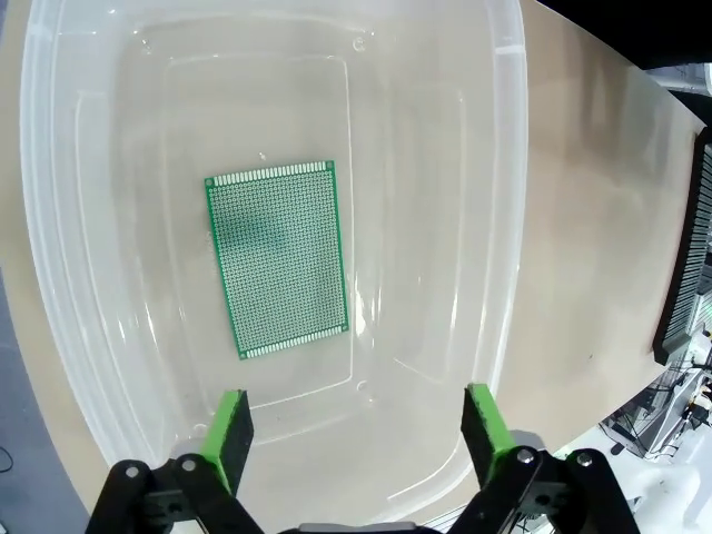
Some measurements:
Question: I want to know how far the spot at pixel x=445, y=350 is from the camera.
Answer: 0.344 m

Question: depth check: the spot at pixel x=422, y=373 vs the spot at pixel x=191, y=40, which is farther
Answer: The spot at pixel x=422, y=373

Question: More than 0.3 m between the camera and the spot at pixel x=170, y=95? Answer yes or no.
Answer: No

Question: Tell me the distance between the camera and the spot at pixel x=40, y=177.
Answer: 0.166 m

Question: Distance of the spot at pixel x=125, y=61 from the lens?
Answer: 0.170 m

